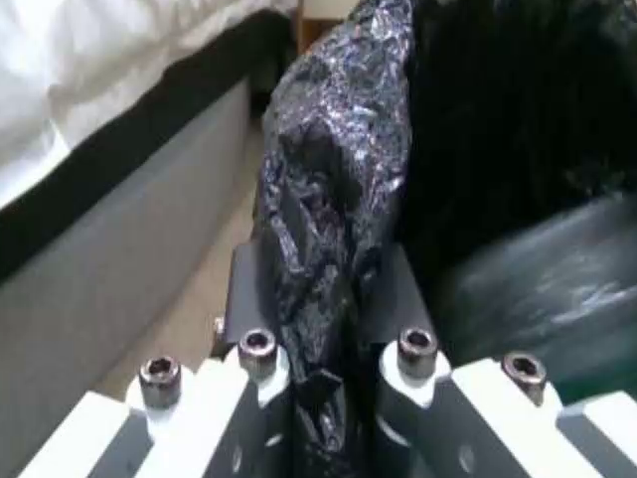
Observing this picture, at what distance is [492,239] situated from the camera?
215 mm

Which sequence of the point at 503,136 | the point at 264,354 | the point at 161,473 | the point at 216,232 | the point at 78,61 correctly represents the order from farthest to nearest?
1. the point at 216,232
2. the point at 78,61
3. the point at 503,136
4. the point at 264,354
5. the point at 161,473

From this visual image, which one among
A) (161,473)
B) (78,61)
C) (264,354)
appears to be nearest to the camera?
(161,473)

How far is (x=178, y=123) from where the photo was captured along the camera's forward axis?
822 millimetres

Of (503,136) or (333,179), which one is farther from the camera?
(503,136)

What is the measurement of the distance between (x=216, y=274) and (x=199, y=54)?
0.298m

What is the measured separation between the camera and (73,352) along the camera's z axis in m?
0.582

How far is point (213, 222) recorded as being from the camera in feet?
3.100

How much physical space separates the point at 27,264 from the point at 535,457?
0.545 metres

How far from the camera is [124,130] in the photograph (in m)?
0.641

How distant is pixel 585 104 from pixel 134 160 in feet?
2.015

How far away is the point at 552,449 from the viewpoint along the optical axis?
72 mm

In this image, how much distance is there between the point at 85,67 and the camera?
0.467 m

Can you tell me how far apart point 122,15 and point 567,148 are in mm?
476

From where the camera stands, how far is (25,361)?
511 mm

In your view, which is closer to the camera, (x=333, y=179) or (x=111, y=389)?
(x=333, y=179)

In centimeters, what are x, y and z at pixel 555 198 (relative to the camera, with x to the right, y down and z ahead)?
(9.8, -1.3, 21.3)

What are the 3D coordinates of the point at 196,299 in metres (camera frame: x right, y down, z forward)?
(-0.207, 0.076, 0.807)

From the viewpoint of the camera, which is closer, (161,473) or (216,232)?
(161,473)

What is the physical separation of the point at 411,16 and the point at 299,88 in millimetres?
37

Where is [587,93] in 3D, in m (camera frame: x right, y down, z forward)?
(0.101, -0.041, 0.194)

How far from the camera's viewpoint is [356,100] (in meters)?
0.111

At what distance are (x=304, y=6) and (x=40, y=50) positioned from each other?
100.2cm
